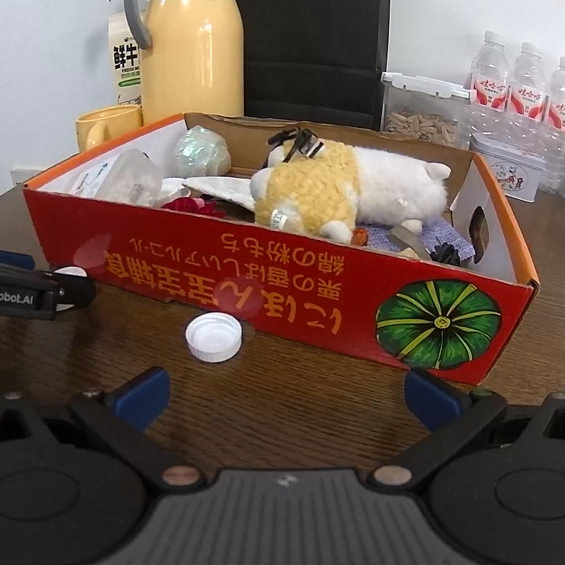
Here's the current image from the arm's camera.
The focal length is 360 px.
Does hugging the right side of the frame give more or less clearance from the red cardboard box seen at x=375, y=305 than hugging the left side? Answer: Less
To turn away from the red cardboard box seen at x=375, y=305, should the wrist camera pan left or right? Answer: Left
